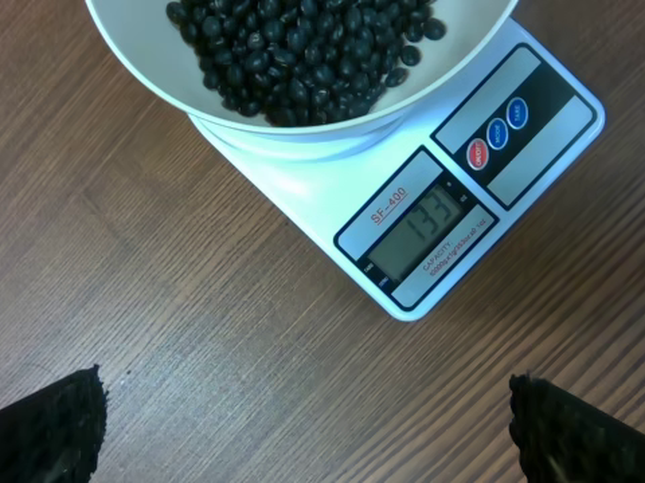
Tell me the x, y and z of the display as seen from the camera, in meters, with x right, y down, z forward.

[0.053, -0.008, 0.223]

